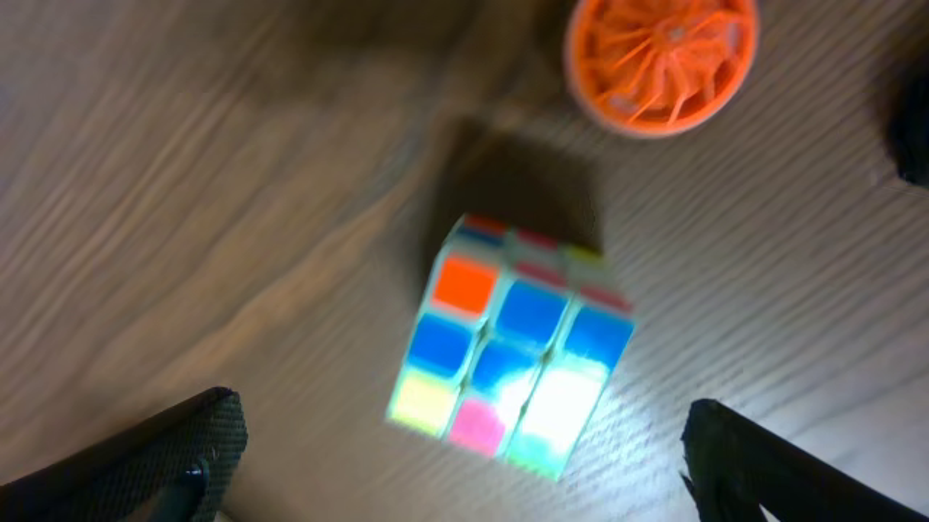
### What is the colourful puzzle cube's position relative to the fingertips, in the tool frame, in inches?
0.7 to the right, 0.1 up, 1.4 forward

